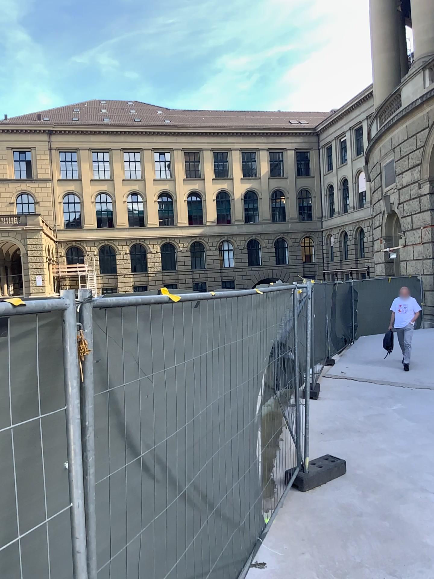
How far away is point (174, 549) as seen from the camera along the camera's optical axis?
101 inches

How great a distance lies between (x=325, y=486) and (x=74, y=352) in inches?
148

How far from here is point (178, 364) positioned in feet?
8.05

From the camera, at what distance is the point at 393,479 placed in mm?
4582

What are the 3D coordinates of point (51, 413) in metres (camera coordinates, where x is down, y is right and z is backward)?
(0.43, -0.54, -1.59)

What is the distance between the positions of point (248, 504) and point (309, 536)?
58 centimetres

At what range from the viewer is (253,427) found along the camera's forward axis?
13.3 ft

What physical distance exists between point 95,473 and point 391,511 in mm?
3092

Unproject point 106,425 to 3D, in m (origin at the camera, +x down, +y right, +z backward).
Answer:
(0.59, -0.46, -2.01)

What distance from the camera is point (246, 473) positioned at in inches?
146

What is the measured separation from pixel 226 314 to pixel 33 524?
62.1 inches

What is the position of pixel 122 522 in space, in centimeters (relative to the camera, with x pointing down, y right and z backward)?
(86, -34, -173)

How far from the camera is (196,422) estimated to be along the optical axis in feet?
9.98

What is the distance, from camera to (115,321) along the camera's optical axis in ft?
5.98

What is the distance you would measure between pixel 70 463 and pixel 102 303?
0.53 m

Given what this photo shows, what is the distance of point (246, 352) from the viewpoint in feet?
12.5

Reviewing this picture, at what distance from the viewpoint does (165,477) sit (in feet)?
7.68
